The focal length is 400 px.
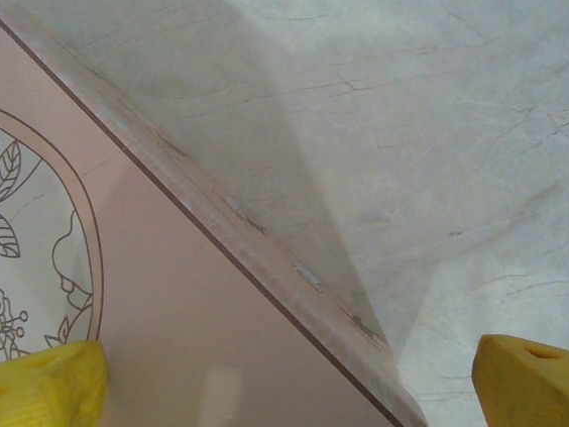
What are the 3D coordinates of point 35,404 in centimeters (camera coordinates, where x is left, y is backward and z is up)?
(4.4, -7.0, -3.4)

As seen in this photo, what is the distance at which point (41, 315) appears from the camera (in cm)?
10.2

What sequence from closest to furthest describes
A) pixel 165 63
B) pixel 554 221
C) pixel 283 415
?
pixel 283 415 < pixel 554 221 < pixel 165 63

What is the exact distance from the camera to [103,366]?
0.093 metres

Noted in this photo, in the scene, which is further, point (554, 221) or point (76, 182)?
point (554, 221)

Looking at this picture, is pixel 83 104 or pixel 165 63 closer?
pixel 83 104

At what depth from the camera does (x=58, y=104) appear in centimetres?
10.5

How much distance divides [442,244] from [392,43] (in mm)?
92

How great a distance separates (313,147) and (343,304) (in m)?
0.070

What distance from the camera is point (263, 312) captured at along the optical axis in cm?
9.0

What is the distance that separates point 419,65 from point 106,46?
15.7 centimetres

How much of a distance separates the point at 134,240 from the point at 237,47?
0.128 m

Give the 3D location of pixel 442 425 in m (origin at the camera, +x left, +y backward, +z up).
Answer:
(-0.063, -0.157, -0.084)

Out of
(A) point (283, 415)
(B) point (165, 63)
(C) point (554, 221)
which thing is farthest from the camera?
(B) point (165, 63)

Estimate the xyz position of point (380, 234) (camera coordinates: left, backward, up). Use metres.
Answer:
(-0.041, -0.169, -0.009)

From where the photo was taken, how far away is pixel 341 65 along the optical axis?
0.590ft

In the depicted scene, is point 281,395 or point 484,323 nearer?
point 281,395

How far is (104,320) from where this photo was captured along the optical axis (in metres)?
0.097

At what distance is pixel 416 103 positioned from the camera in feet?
0.565

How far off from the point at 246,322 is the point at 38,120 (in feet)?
0.254

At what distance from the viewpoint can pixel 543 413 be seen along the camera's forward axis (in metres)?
0.071

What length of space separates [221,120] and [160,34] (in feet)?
0.190

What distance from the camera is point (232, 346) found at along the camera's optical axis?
91 millimetres
